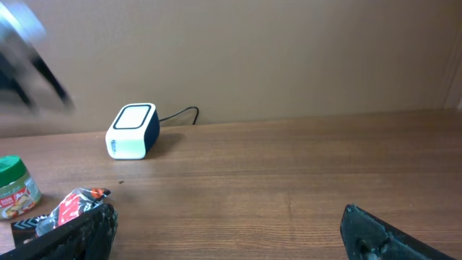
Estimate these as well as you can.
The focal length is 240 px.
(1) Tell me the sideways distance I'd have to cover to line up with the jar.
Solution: left by 33.6 centimeters
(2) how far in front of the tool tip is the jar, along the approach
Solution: 22.1 centimeters
